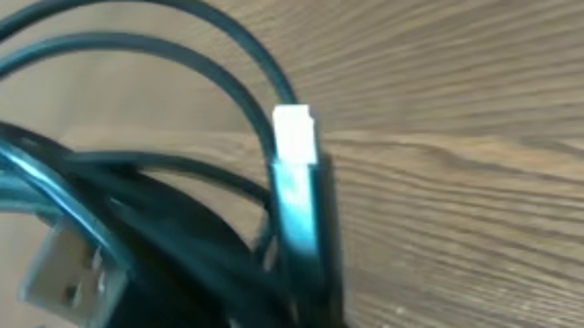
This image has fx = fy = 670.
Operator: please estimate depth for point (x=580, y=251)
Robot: 232 millimeters
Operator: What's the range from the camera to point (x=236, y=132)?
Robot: 489 millimeters
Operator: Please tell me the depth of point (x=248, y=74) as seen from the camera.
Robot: 510 millimeters
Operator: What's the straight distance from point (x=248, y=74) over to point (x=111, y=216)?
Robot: 410 millimeters
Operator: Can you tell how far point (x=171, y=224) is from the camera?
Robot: 110 millimeters
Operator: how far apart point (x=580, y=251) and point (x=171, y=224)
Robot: 175 millimeters
